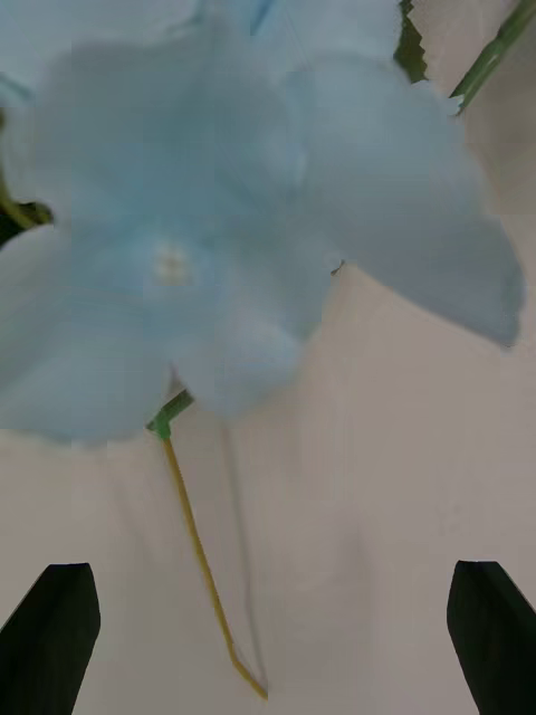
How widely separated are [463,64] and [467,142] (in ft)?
0.073

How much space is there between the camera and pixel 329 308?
155 millimetres

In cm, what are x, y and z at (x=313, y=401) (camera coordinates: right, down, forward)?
(1.9, 1.6, 16.3)

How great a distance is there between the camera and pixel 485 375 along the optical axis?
0.497 ft

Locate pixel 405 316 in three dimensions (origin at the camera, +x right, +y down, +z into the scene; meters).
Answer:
(0.050, -0.015, 0.151)

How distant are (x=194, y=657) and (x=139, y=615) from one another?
0.032 metres

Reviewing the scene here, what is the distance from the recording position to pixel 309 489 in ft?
0.562

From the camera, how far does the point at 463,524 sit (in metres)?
0.165

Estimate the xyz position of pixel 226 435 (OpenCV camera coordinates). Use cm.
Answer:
(-1.4, 3.0, 17.2)

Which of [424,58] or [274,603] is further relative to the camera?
[274,603]

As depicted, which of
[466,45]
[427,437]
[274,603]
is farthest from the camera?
[274,603]

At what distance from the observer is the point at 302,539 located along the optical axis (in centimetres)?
17.7

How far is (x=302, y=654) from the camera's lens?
0.189 meters

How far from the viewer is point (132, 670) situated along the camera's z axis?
0.207 m

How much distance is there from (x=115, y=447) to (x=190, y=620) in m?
0.086

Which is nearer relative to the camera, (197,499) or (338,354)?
(338,354)

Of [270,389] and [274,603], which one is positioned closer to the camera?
[270,389]

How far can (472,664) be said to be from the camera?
0.093 metres

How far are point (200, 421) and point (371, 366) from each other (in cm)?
6.8

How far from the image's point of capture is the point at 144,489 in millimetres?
183

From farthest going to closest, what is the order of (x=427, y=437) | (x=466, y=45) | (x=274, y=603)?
(x=274, y=603), (x=427, y=437), (x=466, y=45)

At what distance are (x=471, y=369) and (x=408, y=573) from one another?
0.086m

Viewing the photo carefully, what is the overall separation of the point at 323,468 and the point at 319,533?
28mm
